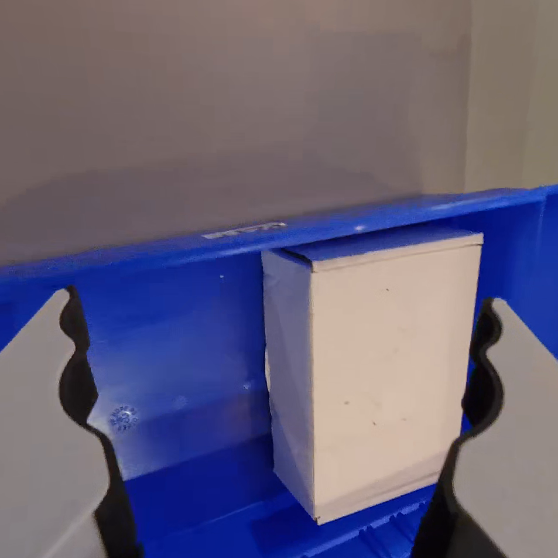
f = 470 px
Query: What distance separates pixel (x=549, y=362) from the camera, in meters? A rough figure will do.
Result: about 0.10m
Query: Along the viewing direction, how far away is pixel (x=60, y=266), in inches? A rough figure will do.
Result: about 6in
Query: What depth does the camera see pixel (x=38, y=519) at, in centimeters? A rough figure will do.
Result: about 6cm
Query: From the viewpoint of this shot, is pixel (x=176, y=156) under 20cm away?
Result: no
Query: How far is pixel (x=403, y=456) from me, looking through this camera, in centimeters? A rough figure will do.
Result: about 27cm
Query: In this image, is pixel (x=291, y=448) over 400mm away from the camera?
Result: no
